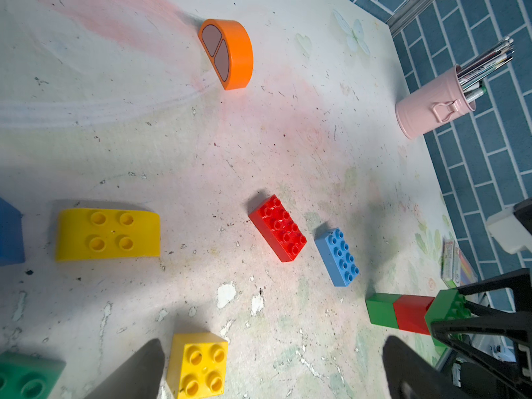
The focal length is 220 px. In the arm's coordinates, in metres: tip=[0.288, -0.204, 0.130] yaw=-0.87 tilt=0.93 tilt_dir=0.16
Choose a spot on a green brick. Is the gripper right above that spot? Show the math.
Green brick: at (13, 376)
Where the gripper would land: (192, 313)
Gap right in the picture ≈ -0.096 m
Gap up in the picture ≈ -0.021 m
Picture right, in the arm's axes = (cos(yaw), sin(yaw)) = (cos(-0.87), sin(-0.87)) = (0.645, -0.764)
Picture up, in the arm's axes = (-sin(yaw), cos(yaw)) = (0.764, 0.645)
Move = gap right × picture right + gap up × picture up = -0.096 × (0.645, -0.764) + (-0.021) × (0.764, 0.645) = (-0.078, 0.060) m
Goal = tip + move = (0.288, -0.204) + (-0.078, 0.060) = (0.210, -0.144) m
Length of the move = √((-0.078)² + 0.060²) = 0.098 m
Lined up (within 0.02 m)? 0.098 ≥ 0.02, so no
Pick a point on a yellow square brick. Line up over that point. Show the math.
Yellow square brick: at (197, 364)
Where the gripper would land: (192, 313)
Gap right in the picture ≈ -0.006 m, after correcting for the viewing angle (in raw pixels, the point is right of the landing spot)
Gap up in the picture ≈ -0.025 m
Picture right, in the arm's axes = (cos(yaw), sin(yaw)) = (cos(-0.87), sin(-0.87)) = (0.645, -0.764)
Picture up, in the arm's axes = (-sin(yaw), cos(yaw)) = (0.764, 0.645)
Move = gap right × picture right + gap up × picture up = -0.006 × (0.645, -0.764) + (-0.025) × (0.764, 0.645) = (-0.023, -0.012) m
Goal = tip + move = (0.288, -0.204) + (-0.023, -0.012) = (0.265, -0.216) m
Length of the move = √((-0.023)² + (-0.012)²) = 0.026 m
Lined up already (within 0.02 m)? 0.026 ≥ 0.02, so no
